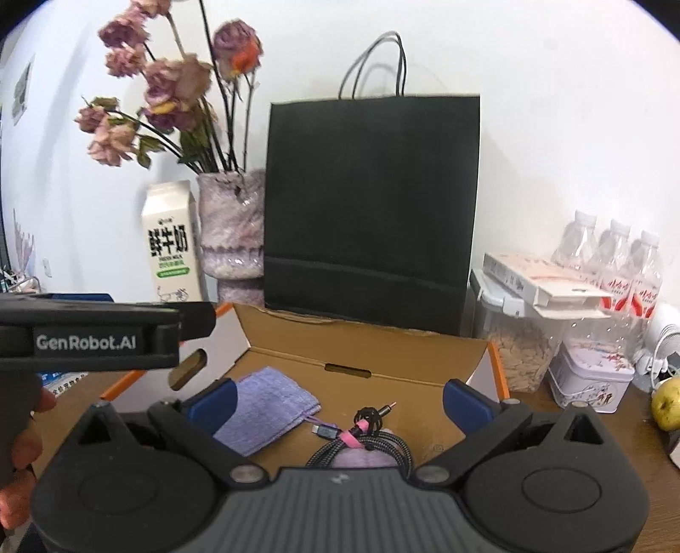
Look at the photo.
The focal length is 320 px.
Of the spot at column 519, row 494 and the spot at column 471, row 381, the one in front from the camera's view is the spot at column 519, row 494.
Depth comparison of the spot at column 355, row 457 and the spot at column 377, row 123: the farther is the spot at column 377, row 123.
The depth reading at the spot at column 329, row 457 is twenty-three centimetres.
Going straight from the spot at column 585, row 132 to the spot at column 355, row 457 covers forty-eight centimetres.
